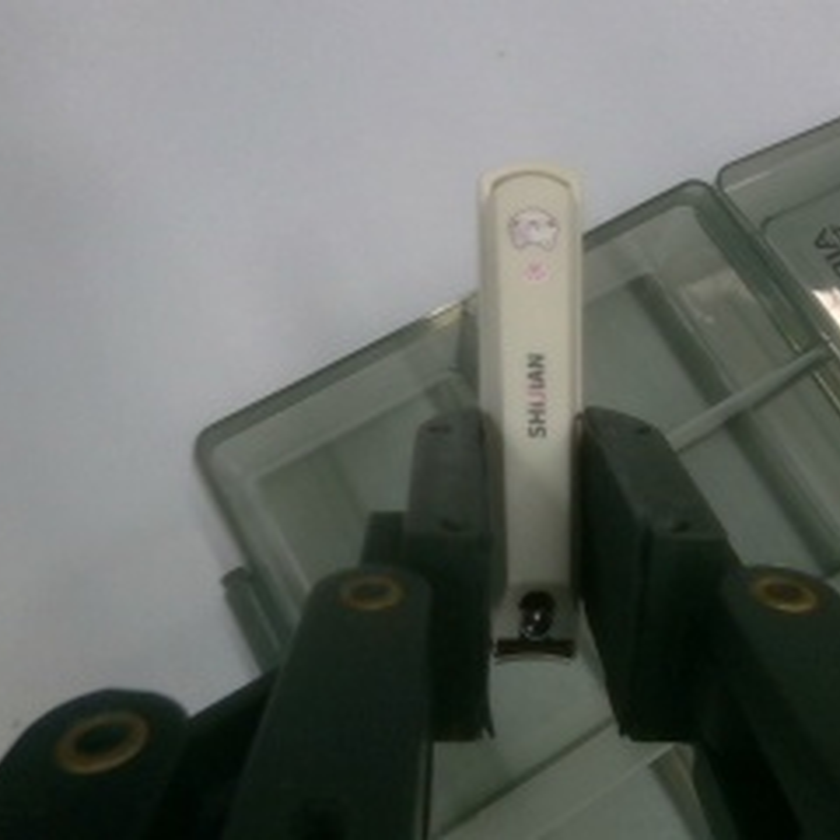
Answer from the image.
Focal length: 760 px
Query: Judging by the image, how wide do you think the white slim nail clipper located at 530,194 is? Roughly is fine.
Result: 1 centimeter
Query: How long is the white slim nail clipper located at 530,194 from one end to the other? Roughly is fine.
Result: 6 centimeters
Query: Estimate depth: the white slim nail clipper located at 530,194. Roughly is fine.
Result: 9 centimeters
